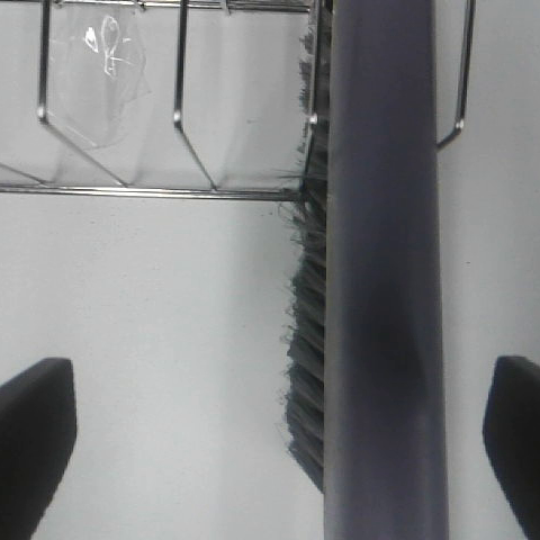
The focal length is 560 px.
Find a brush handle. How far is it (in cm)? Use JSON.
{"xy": [385, 447], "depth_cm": 14.5}
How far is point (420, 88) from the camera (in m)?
0.157
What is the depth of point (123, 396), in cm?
25.7
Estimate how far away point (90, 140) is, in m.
0.256
